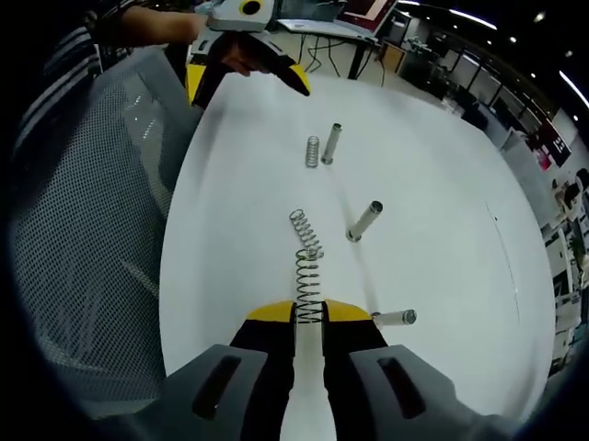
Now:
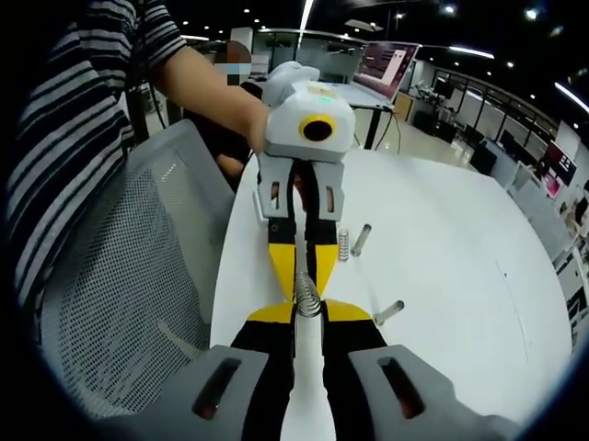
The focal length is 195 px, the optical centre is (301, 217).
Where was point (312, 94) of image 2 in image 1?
out of view
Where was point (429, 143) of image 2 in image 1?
[418, 94]
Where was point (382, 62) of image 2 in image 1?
[366, 3]
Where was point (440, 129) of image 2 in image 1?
[431, 84]
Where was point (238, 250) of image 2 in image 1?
[199, 161]
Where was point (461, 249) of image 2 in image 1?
[448, 178]
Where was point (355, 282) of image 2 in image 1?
[326, 189]
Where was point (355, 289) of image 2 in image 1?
[326, 197]
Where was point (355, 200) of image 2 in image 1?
[330, 116]
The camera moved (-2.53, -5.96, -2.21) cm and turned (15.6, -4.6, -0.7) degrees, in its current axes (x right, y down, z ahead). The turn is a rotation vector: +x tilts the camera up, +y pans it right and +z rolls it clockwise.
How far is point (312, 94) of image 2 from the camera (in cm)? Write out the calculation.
Match in image 1: out of view, so can't triangulate
Estimated depth ≈ 12.2 cm
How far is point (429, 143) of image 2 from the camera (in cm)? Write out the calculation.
Match in image 1: (418, 94)
Lens distortion: too large to triangulate
Estimated depth ≈ 317.2 cm
